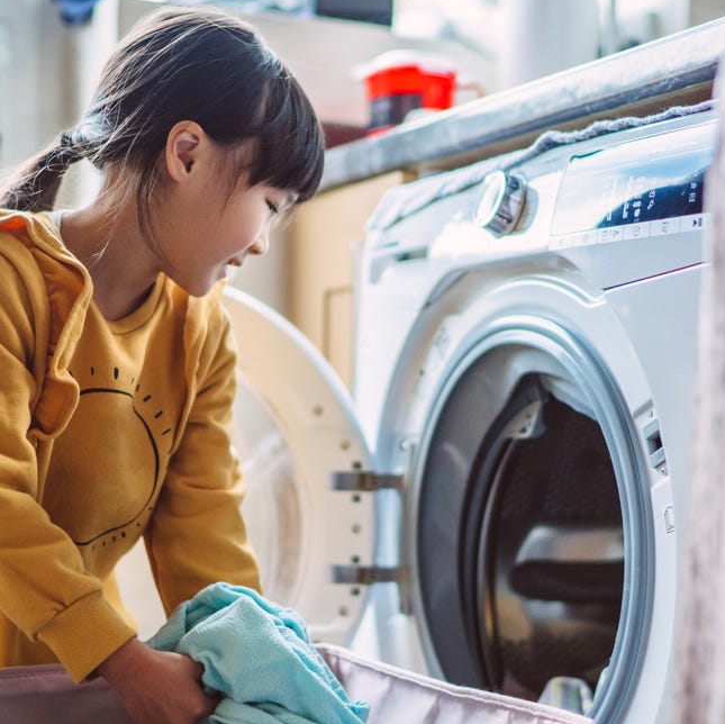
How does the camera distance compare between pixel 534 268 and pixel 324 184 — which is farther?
pixel 324 184

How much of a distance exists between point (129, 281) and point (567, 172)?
0.42m

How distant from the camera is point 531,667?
1.25 m

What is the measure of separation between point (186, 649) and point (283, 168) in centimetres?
45

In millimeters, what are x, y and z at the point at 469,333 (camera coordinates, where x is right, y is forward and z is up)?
(107, 1214, 28)

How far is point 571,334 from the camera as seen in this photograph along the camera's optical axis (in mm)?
1020

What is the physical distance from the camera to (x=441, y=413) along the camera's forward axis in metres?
1.28

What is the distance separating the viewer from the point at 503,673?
1.25 meters

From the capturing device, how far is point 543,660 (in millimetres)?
1247

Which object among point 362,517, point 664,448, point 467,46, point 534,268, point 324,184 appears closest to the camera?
point 664,448

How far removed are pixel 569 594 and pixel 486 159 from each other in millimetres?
486

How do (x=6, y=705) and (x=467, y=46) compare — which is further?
(x=467, y=46)

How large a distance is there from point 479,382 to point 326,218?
58 cm

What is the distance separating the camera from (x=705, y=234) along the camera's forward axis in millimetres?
848

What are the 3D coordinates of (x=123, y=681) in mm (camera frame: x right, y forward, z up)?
(-177, 876, -236)

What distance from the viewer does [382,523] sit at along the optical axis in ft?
4.42

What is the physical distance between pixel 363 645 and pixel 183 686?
1.69 ft

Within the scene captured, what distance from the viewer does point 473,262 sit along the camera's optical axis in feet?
3.90

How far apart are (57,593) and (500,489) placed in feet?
1.75

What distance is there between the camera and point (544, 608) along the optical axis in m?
1.25

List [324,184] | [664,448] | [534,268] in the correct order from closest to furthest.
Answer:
[664,448] < [534,268] < [324,184]

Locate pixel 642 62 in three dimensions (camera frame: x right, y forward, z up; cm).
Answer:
(24, 104, 25)
